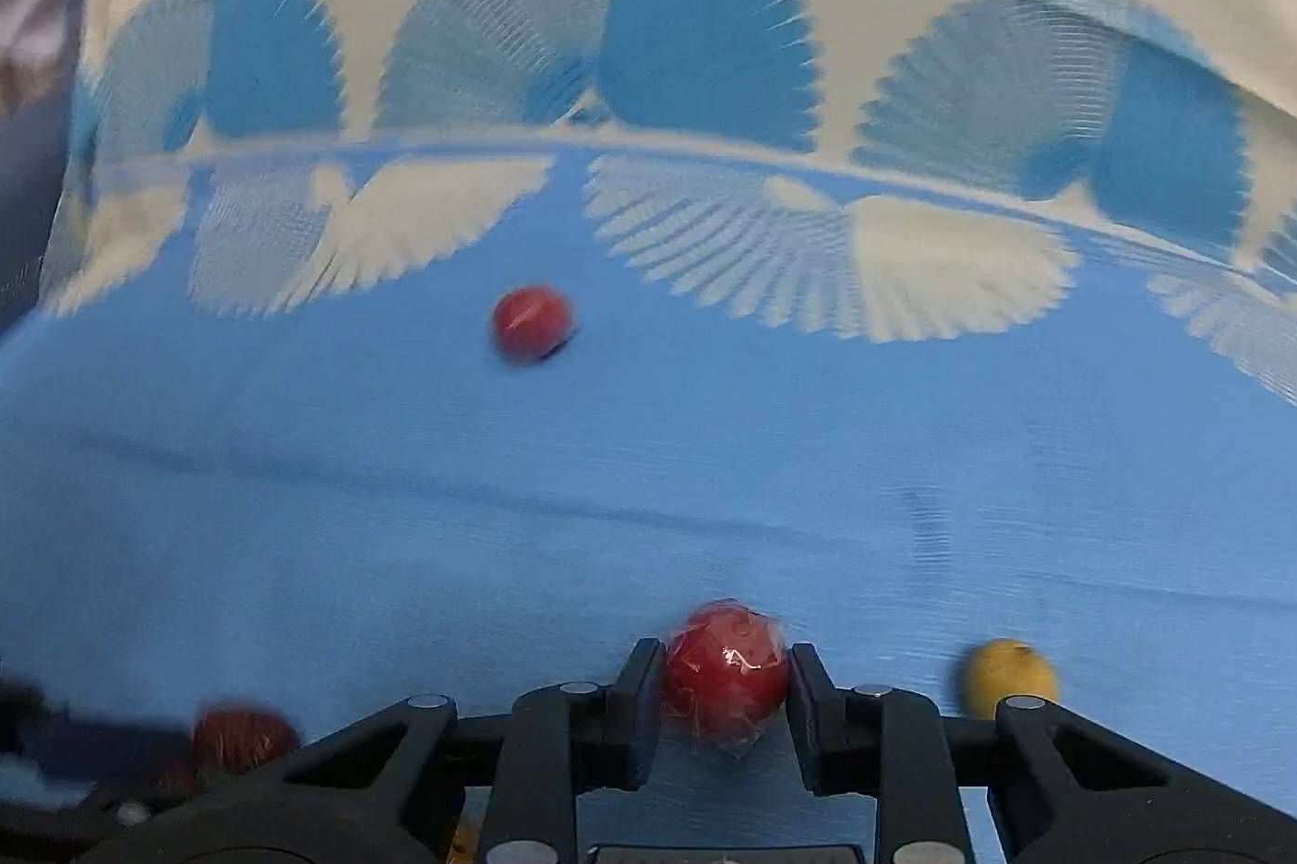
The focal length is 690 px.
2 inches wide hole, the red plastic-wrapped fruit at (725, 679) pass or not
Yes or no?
yes
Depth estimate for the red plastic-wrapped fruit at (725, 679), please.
About 12.8 centimeters from the camera.
